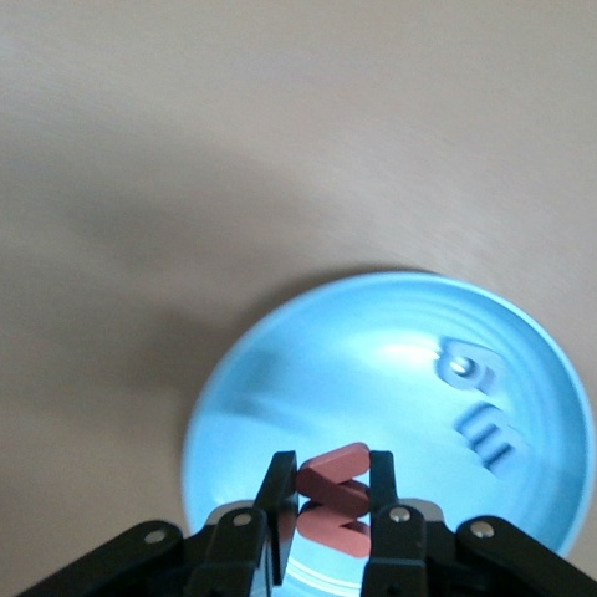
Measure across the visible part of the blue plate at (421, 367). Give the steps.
Actual size ~ 18.4 cm
Opposite edges: (202, 395), (591, 420)
Apparent size = sqrt((591 - 202)**2 + (420 - 395)**2) = 390 px
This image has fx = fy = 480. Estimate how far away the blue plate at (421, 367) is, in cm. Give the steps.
Distance = focal length * actual size / apparent size = 480 * 18.4 / 390 = 22.6 cm
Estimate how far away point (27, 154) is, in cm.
21.1
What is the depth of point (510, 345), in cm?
24.2
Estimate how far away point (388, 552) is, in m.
0.098
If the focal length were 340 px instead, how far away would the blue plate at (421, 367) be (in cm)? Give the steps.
Distance = focal length * actual size / apparent size = 340 * 18.4 / 390 = 16.0 cm
